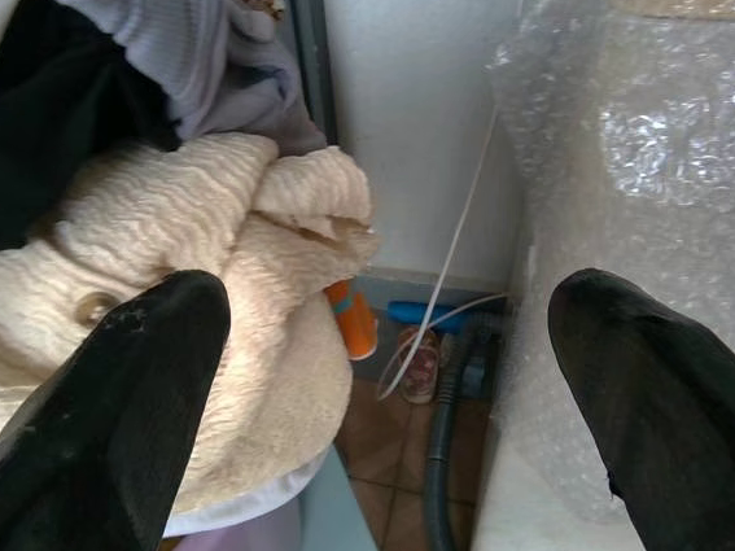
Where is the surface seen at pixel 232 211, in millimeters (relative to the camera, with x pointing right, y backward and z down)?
(-44, -172, -21)

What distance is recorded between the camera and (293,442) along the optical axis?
0.700ft

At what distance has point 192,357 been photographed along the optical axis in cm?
8.7

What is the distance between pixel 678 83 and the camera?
0.661ft

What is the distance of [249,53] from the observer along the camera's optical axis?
19.9 cm

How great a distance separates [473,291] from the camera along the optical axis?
900mm

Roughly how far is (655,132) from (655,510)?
0.595ft

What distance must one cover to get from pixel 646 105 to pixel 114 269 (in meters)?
0.205

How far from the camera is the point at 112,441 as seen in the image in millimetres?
59

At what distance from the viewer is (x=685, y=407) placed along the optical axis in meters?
0.066

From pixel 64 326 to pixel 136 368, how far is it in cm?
9.6

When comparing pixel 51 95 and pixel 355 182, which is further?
pixel 355 182

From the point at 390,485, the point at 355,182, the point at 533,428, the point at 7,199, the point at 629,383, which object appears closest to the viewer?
the point at 629,383

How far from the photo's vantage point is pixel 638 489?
0.076 metres

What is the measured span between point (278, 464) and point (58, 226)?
11.9 cm

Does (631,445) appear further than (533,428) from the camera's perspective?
No

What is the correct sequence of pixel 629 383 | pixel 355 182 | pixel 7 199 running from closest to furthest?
1. pixel 629 383
2. pixel 7 199
3. pixel 355 182

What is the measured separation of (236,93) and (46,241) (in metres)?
0.082

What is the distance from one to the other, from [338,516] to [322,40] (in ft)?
1.854

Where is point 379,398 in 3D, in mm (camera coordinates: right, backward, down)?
(20, -875, 203)

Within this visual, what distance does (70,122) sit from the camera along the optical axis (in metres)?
0.143

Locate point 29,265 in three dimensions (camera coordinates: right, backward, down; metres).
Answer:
(-0.093, -0.144, -0.003)

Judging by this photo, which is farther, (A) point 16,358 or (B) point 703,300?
(B) point 703,300
